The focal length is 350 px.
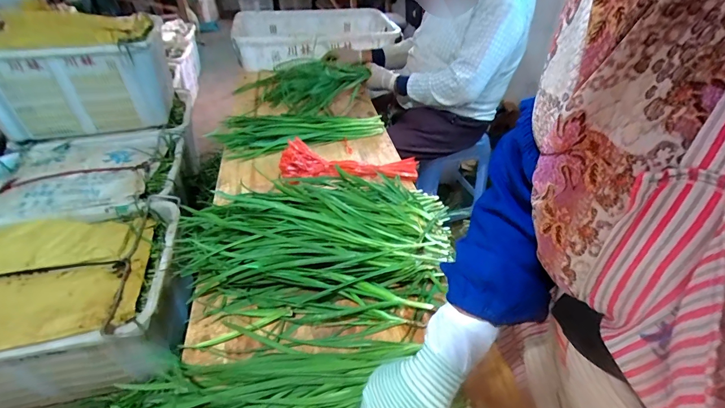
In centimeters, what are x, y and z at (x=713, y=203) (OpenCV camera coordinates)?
(14.8, 0.0, 14.9)

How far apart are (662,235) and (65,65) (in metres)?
1.643

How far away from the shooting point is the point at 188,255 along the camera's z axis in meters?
0.637

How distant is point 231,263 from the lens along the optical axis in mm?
591

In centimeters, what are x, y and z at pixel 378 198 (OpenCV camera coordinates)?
(3.1, -1.2, 68.9)

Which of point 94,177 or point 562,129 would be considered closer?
point 562,129

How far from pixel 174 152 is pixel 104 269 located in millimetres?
614

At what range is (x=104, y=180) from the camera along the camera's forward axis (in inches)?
48.29

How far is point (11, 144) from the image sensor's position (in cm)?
140.6

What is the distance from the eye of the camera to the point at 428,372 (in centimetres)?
34.8

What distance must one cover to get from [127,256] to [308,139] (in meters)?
0.608

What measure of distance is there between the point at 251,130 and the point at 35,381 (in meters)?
0.853

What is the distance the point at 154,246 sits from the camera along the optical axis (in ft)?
3.403

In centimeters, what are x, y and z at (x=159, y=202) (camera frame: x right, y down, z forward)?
(-66.1, -0.6, 115.1)

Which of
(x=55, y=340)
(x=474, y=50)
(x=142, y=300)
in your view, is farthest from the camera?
(x=474, y=50)

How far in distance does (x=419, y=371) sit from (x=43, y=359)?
3.168ft

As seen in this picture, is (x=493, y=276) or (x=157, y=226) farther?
(x=157, y=226)

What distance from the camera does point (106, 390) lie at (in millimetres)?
1025

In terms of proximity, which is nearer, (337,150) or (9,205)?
(337,150)

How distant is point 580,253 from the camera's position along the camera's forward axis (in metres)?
0.205

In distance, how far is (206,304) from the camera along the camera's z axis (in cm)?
57.1

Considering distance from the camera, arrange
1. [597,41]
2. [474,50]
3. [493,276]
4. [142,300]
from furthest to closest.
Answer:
[474,50], [142,300], [493,276], [597,41]

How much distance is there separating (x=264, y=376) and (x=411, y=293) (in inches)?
10.19
